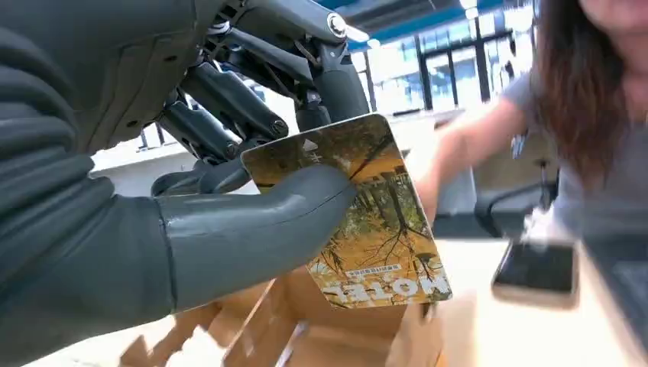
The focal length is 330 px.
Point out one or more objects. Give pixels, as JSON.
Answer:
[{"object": "card", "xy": [378, 230]}, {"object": "box", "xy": [329, 336]}]

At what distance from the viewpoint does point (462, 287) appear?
406 mm
